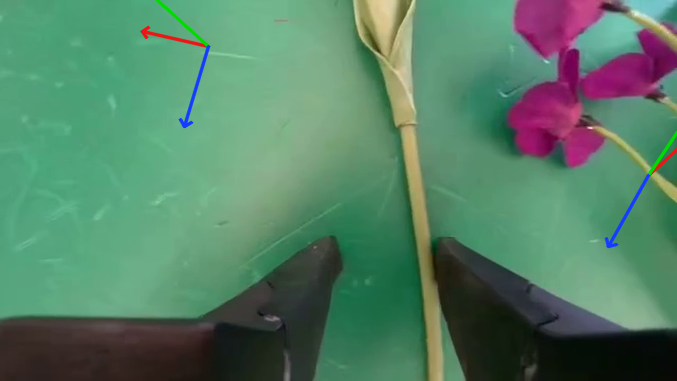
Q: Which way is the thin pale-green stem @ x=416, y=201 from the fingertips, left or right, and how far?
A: 0.012 m to the right
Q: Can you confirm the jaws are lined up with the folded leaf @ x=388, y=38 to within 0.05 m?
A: no
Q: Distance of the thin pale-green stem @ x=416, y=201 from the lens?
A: 0.104 m
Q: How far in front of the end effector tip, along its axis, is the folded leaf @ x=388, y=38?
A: 0.013 m
